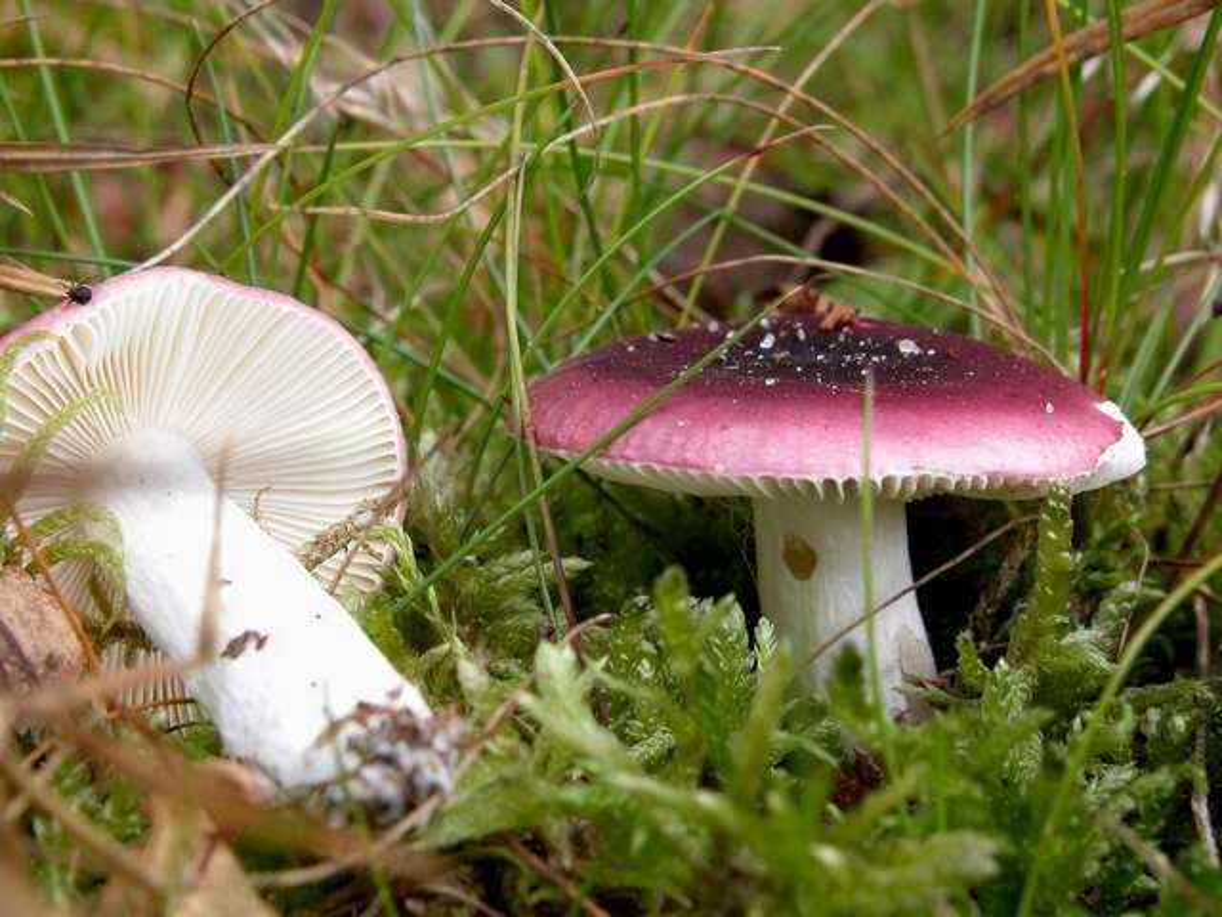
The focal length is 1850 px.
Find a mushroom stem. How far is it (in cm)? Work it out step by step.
Location: (260, 633)
Edges: (104, 453), (409, 797)
Apparent span = √((409 - 104)² + (797 - 453)²) = 460 px
Actual span ≈ 5.4 cm
Depth = focal length × actual span / apparent span = 1850 × 5.4 / 460 = 21.7 cm
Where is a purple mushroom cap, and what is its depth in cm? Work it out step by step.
Location: (818, 413)
Edges: (531, 402), (1138, 436)
Apparent span = √((1138 - 531)² + (436 - 402)²) = 608 px
Actual span ≈ 7.4 cm
Depth = focal length × actual span / apparent span = 1850 × 7.4 / 608 = 22.5 cm
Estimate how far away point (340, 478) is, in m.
0.261
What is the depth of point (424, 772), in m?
0.196
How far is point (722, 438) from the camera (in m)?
0.219
